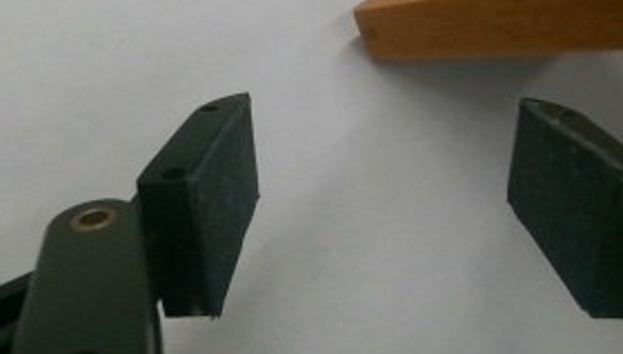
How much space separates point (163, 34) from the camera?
0.555 feet

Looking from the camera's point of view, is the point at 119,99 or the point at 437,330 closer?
the point at 437,330

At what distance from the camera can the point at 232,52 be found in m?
0.169

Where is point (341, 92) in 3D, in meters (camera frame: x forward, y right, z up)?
(0.167, 0.011, 0.030)

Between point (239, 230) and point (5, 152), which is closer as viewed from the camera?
point (239, 230)

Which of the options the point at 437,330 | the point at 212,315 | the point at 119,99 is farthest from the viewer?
the point at 119,99

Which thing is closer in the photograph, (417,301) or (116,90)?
(417,301)

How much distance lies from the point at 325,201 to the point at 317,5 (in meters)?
0.084

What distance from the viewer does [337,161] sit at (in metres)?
0.153

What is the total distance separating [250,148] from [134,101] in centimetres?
6.8

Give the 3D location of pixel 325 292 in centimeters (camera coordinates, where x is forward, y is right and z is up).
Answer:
(13.3, 0.4, -3.1)

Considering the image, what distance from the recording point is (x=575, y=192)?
7.7 centimetres

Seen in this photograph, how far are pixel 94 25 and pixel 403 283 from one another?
133 mm

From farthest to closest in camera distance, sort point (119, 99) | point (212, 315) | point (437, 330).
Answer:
point (119, 99), point (437, 330), point (212, 315)

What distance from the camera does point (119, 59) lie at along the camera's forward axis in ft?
0.532

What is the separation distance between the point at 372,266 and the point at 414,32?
0.247 ft

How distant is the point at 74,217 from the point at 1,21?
123 mm

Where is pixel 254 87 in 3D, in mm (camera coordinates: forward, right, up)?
(163, -19, 30)

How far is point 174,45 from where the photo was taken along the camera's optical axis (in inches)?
6.59

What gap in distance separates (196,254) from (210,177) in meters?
0.013

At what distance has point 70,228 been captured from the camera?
7.3cm

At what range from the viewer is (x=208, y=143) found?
84mm

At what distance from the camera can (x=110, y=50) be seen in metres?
0.163
